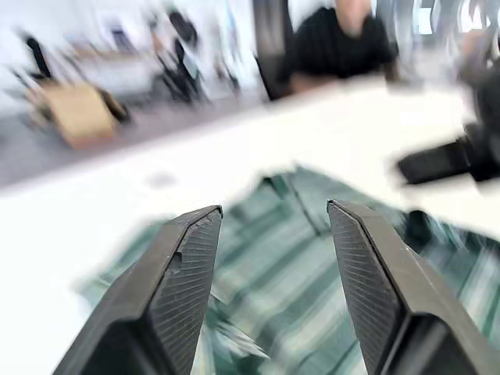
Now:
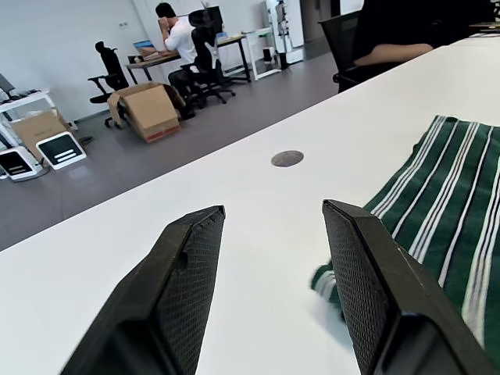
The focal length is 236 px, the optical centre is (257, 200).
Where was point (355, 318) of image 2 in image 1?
on the gripper
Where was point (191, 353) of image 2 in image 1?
on the gripper
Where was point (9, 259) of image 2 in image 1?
out of view
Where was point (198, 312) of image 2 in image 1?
on the gripper
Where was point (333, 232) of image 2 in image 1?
on the gripper
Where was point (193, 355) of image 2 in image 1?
on the gripper
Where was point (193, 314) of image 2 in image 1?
on the gripper
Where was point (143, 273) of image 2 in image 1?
on the gripper
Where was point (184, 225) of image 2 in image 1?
on the gripper
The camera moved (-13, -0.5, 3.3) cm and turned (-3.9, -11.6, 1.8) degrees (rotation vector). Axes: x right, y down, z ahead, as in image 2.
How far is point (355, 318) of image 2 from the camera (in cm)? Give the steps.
Match in image 1: it moves with the camera, so can't triangulate
Depth by eye ≈ 6.9 cm
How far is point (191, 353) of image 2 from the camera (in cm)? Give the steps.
Match in image 1: it moves with the camera, so can't triangulate
Depth by eye ≈ 6.6 cm
